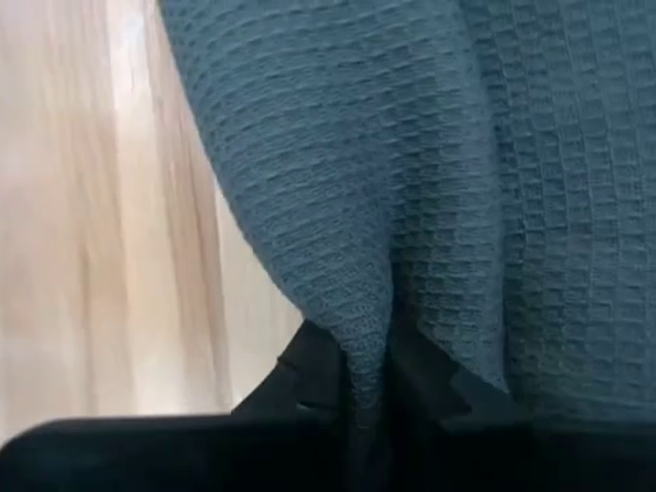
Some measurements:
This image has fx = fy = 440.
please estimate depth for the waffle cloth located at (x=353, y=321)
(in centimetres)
8.7 cm
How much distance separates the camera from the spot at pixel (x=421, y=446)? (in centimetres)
6.4 cm
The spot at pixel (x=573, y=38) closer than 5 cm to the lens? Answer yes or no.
No
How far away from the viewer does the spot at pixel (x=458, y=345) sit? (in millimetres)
94 mm
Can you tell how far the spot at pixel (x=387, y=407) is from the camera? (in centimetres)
8.1 cm
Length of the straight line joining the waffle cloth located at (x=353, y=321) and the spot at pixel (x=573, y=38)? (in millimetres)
72 mm
